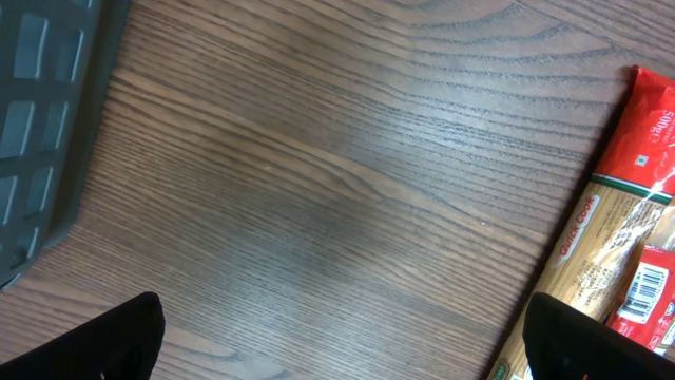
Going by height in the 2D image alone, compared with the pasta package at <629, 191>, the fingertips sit lower.
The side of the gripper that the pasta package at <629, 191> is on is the right.
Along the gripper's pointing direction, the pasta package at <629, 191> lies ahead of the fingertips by 103 mm.
